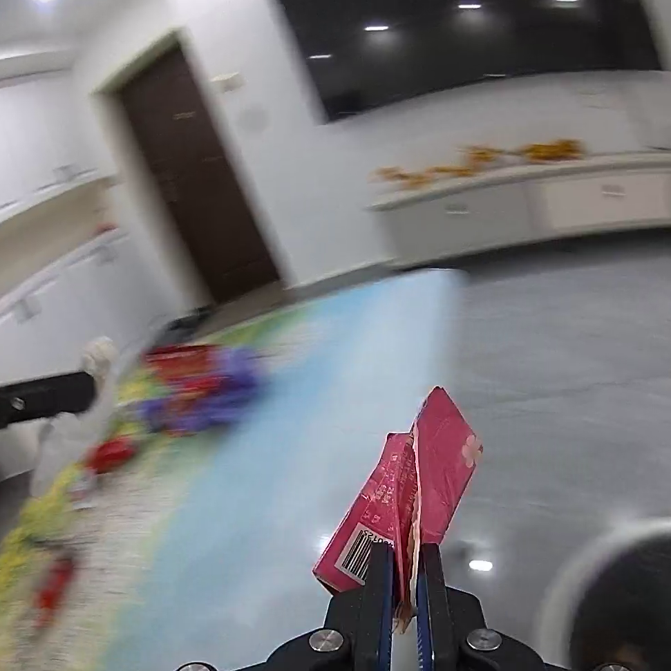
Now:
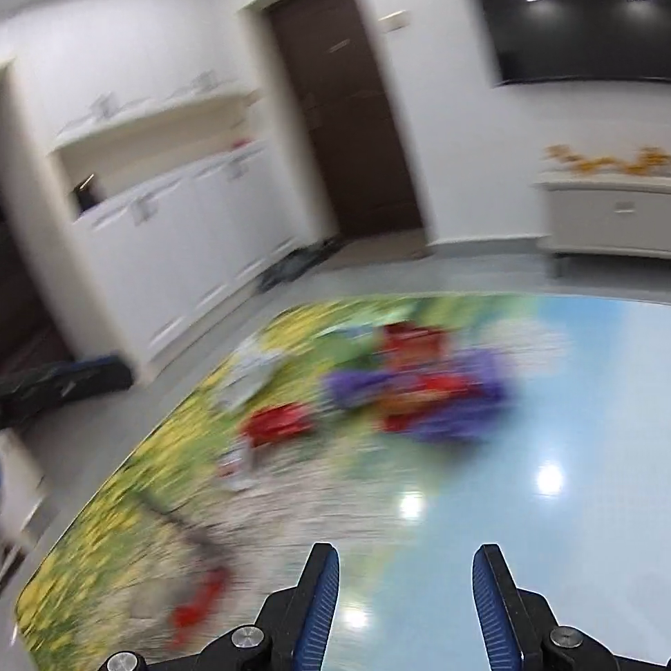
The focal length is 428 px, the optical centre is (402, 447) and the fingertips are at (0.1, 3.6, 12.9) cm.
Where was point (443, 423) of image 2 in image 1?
[203, 415]
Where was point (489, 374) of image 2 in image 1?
[239, 369]
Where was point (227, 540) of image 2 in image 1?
[75, 543]
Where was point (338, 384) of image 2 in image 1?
[150, 412]
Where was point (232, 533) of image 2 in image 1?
[79, 538]
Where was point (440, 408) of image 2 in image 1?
[202, 405]
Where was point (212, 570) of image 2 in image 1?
[61, 561]
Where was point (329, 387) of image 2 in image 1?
[140, 414]
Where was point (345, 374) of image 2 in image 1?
[153, 402]
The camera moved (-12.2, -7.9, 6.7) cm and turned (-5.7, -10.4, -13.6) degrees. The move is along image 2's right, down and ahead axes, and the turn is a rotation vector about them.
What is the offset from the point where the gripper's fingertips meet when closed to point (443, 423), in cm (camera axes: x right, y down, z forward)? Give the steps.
Same point in image 1: (203, 415)
Lens distortion: too large to triangulate
Estimated depth ≈ 29.2 cm
Right of the camera = (x - centre x) * depth / focal length = (443 - 402) * 29.2 / 428 = 2.8 cm
Down from the camera = (y - centre y) * depth / focal length = (423 - 447) * 29.2 / 428 = -1.6 cm
From the fingertips = (right, down, depth) - fingertips = (2.8, -1.6, 29.2) - (0.1, 3.6, 12.9) = (2.7, -5.2, 16.3) cm
Would the fingertips close on that exact spot? no
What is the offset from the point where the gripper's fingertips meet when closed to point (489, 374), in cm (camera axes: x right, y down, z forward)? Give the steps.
Same point in image 1: (239, 369)
Lens distortion: too large to triangulate
Estimated depth ≈ 29.5 cm
Right of the camera = (x - centre x) * depth / focal length = (489 - 402) * 29.5 / 428 = 6.0 cm
Down from the camera = (y - centre y) * depth / focal length = (374 - 447) * 29.5 / 428 = -5.0 cm
From the fingertips = (right, down, depth) - fingertips = (6.0, -5.0, 29.5) - (0.1, 3.6, 12.9) = (5.9, -8.6, 16.6) cm
Would the fingertips close on that exact spot? no
